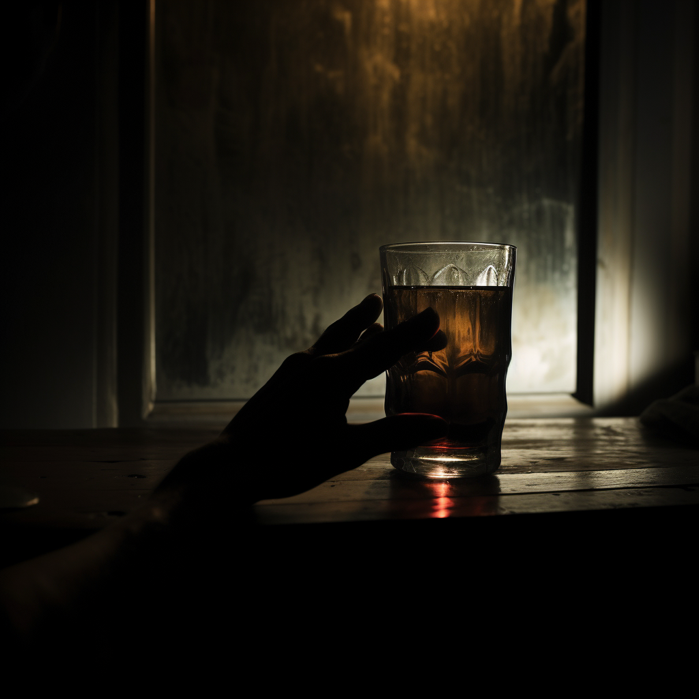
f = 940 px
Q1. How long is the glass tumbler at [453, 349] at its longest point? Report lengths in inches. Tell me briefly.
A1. About 5 in, I think.

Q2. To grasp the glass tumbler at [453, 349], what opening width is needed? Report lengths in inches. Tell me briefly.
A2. Roughly 3 in.

